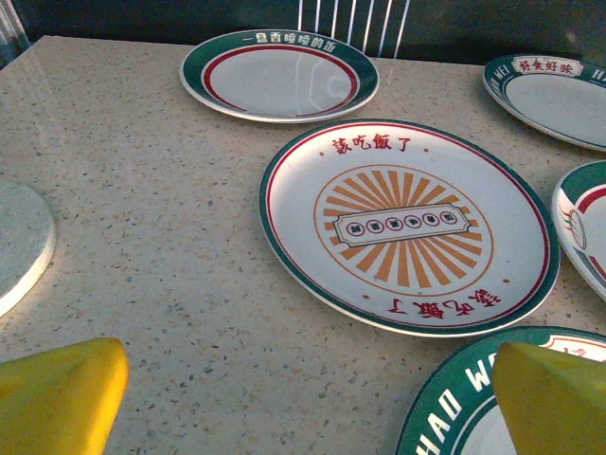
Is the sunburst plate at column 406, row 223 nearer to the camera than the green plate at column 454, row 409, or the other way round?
green plate

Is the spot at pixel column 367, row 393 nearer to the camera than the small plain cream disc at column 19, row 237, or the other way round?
spot at pixel column 367, row 393

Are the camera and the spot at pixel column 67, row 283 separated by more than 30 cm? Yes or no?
No

